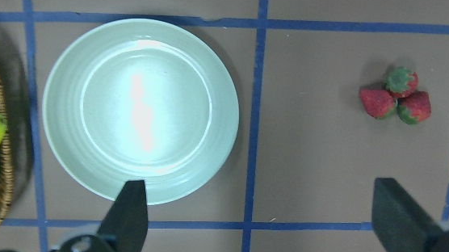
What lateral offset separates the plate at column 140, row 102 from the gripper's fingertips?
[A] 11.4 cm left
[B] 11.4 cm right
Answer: A
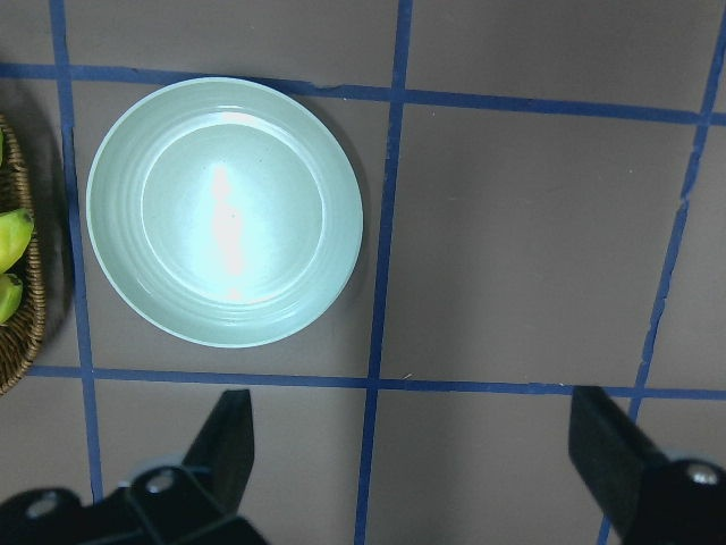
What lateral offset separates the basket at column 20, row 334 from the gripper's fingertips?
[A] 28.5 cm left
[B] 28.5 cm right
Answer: A
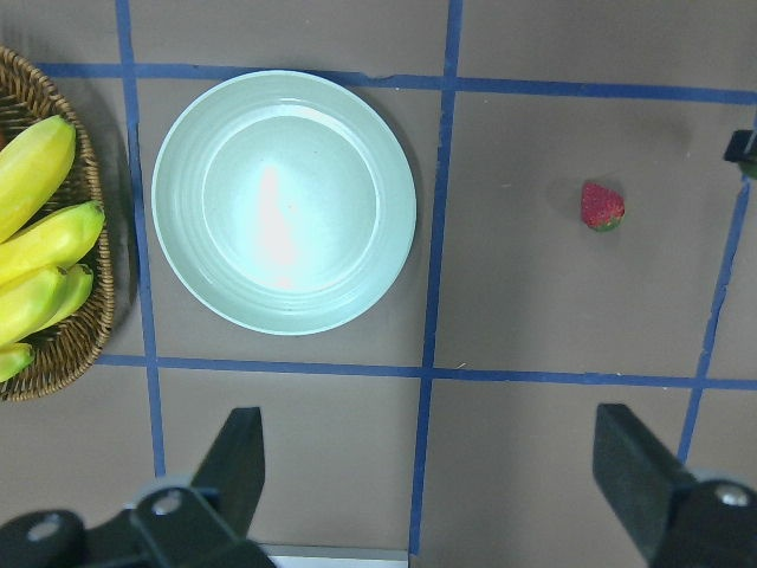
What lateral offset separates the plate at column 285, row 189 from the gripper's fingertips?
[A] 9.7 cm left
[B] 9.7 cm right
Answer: A
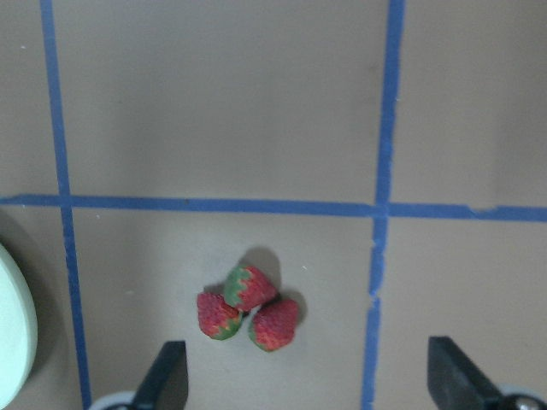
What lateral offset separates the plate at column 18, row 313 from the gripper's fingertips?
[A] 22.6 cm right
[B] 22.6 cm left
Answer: B
